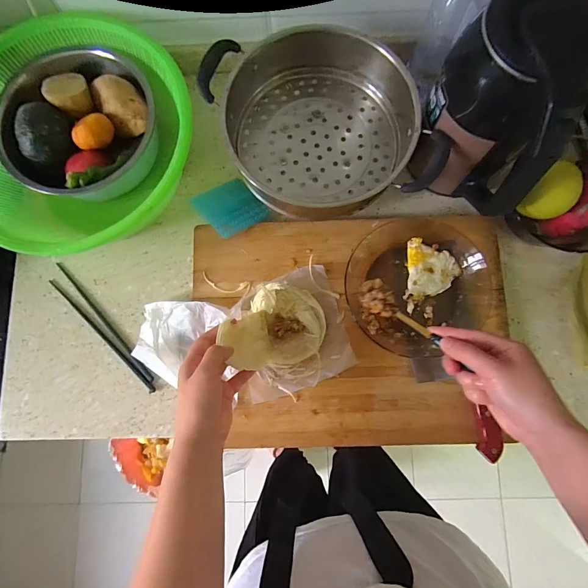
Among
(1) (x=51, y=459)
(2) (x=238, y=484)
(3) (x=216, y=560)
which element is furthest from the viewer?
(1) (x=51, y=459)

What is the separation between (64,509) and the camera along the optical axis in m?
1.439

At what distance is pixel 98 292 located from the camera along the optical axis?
1.756 ft

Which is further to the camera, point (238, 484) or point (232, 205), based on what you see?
point (238, 484)

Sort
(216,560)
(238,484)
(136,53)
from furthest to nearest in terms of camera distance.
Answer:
(238,484) > (136,53) > (216,560)

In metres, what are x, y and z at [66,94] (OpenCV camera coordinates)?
(-0.323, -0.282, 0.494)

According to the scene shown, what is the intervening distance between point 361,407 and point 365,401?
0.033 ft

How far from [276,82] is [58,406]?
584 millimetres

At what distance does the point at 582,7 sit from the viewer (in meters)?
0.346

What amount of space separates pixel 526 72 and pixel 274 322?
388 millimetres

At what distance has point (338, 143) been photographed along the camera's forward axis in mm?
530

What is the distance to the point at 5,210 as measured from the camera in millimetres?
490

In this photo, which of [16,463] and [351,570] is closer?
[351,570]

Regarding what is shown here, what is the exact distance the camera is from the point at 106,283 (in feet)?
1.767

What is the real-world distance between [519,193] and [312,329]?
299mm

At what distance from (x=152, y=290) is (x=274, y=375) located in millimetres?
229

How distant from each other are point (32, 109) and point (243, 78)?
0.294 metres

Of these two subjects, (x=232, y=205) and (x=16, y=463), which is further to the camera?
(x=16, y=463)

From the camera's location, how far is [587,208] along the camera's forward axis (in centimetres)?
46.7

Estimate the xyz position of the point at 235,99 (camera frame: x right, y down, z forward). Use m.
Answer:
(-0.081, -0.270, 0.485)

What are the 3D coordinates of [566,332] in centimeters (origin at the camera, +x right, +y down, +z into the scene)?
(38.9, 5.4, 49.7)

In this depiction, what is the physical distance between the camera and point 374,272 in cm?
50.9

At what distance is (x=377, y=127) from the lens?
0.532m
